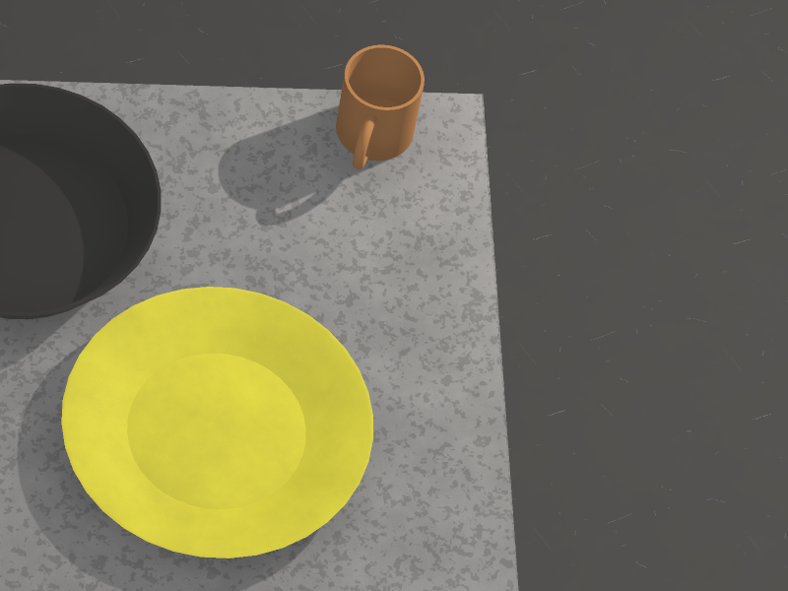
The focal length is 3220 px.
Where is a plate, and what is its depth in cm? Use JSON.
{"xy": [217, 422], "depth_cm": 271.3}
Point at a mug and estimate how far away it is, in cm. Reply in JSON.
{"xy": [379, 103], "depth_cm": 290.6}
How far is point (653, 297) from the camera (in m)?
3.806
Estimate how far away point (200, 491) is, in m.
2.676
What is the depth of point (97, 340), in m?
2.721
